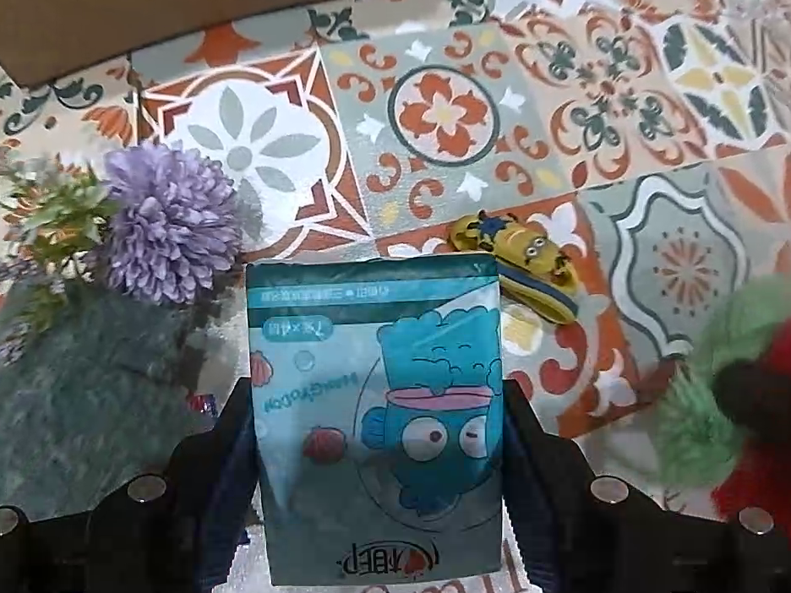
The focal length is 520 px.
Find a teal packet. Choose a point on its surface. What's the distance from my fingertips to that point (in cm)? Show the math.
Where the fingertips would meet: at (375, 395), depth ≈ 13.1 cm
Teal packet: at (375, 362), depth ≈ 9.8 cm
Ahead = object depth - fingertip depth = 9.8 - 13.1 = -3.3 cm
Right of the fingertips ≈ 0.0 cm
Down from the fingertips ≈ -1.5 cm
Total distance = √(ahead² + right² + down²) = √((-3.3)² + 0.0² + (-1.5)²) = 3.6 cm
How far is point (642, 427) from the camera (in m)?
0.192
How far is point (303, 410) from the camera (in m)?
0.097
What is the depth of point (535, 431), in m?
0.093
